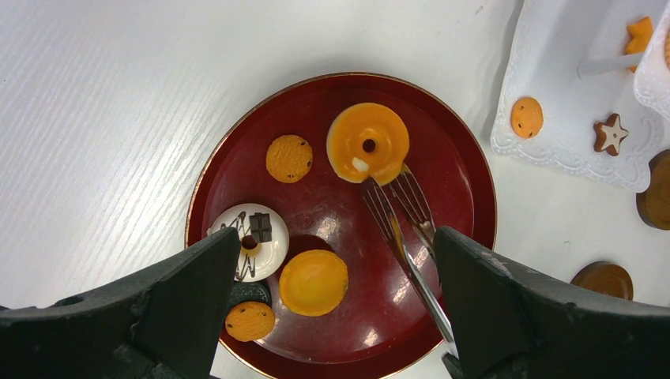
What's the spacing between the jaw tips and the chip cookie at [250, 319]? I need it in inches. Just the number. 7.7
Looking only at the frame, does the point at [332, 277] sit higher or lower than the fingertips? lower
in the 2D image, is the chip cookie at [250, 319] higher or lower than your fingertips lower
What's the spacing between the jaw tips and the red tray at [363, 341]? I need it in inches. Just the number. 10.1
